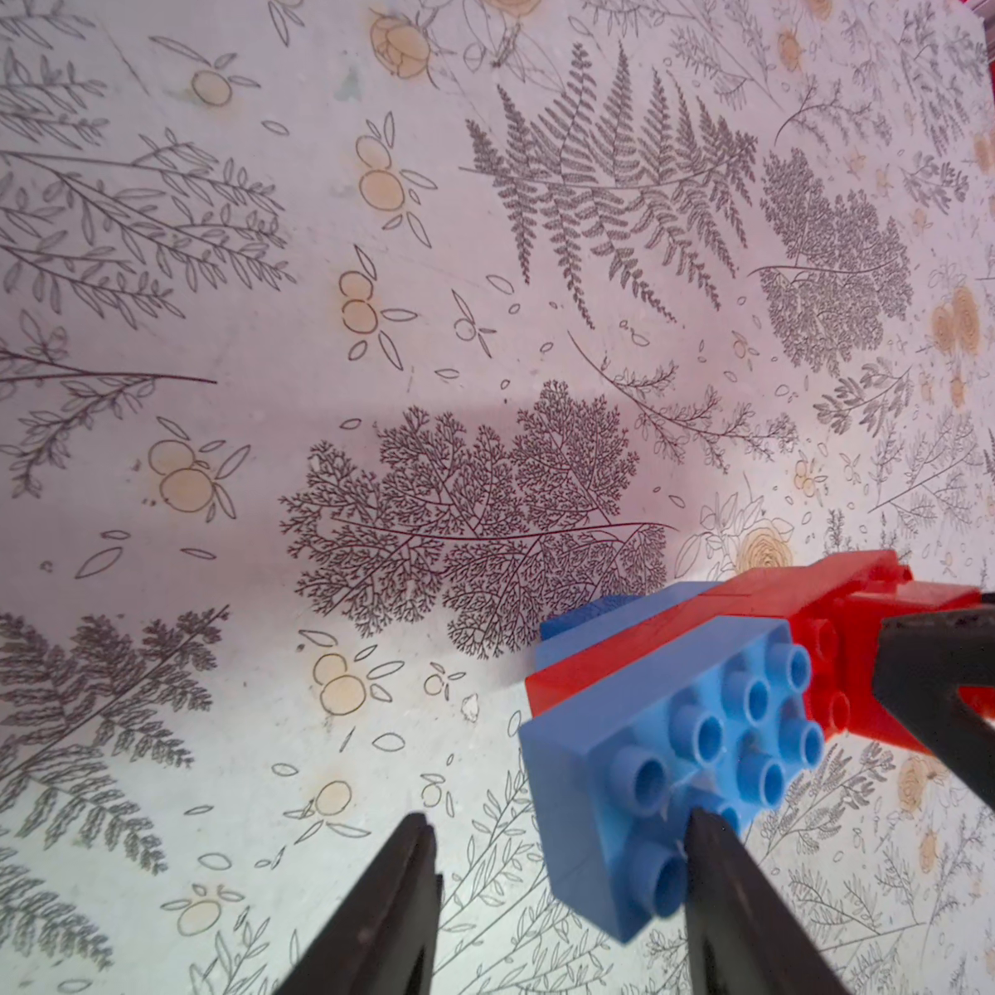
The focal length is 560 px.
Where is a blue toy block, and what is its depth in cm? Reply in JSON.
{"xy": [685, 734], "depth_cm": 8.7}
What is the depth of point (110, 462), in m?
0.125
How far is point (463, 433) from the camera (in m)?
0.174
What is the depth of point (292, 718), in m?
0.142
